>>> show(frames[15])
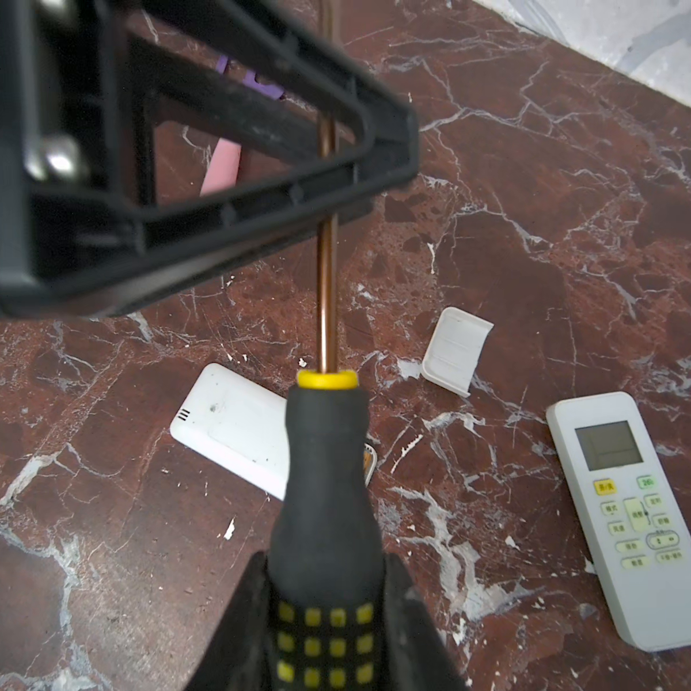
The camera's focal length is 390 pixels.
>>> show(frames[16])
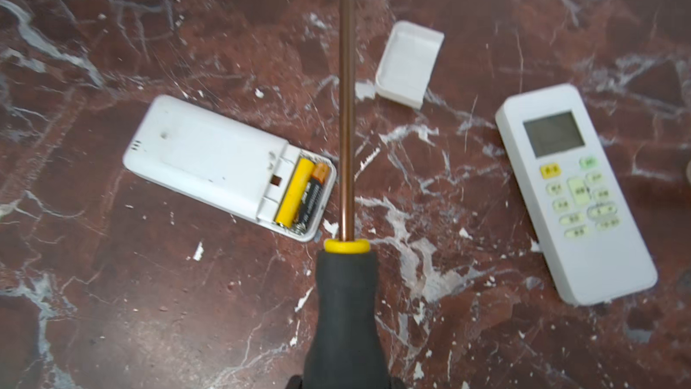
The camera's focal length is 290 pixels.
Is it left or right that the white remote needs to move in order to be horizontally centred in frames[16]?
Right

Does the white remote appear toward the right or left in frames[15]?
Right

